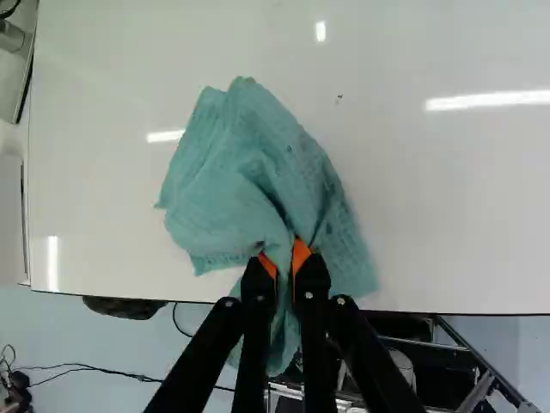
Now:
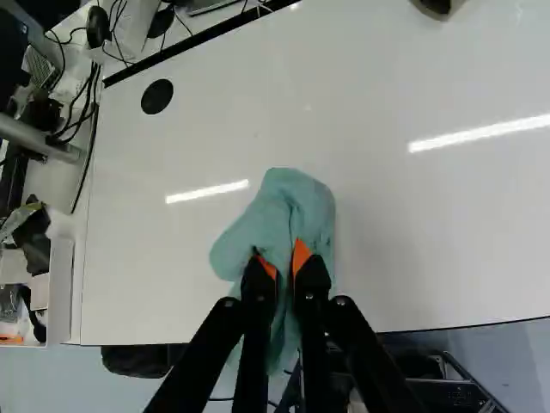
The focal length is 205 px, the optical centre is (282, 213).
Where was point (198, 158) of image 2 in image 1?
[183, 31]
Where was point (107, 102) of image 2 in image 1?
out of view
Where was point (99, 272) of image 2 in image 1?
[46, 199]
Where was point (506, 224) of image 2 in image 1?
out of view
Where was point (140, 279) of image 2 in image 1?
[100, 212]
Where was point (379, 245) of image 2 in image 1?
[473, 188]
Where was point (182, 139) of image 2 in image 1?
[160, 0]
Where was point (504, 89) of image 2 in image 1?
out of view
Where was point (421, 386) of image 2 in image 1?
[415, 348]
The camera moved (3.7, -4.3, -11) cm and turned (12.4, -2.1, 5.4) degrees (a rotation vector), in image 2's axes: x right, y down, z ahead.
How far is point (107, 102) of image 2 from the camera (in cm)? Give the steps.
In image 1: out of view, so can't triangulate
Depth by eye ≈ 50.7 cm
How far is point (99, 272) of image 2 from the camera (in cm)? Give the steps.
In image 1: (46, 199)
Lens distortion: too large to triangulate
Depth by eye ≈ 40.6 cm
